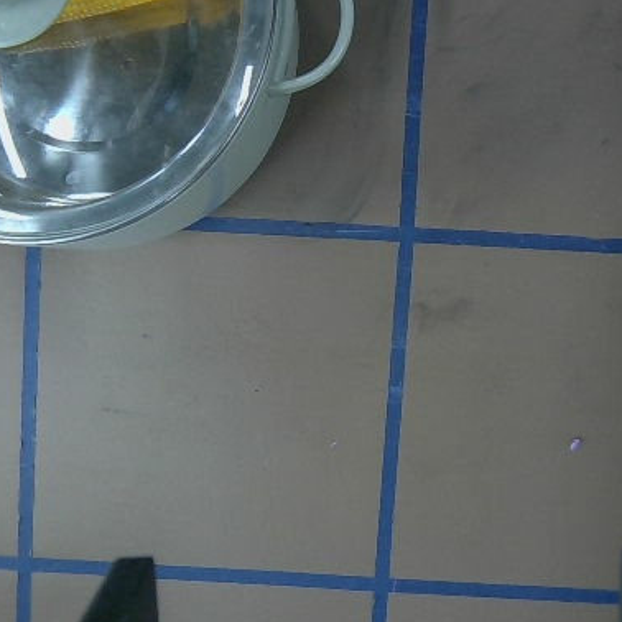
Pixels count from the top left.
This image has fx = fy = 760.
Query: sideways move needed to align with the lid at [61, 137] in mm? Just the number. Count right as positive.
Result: -153
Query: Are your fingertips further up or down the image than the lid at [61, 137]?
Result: down
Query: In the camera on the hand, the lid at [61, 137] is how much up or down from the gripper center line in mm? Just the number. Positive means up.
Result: 114
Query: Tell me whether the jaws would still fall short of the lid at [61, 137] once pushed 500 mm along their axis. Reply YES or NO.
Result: NO
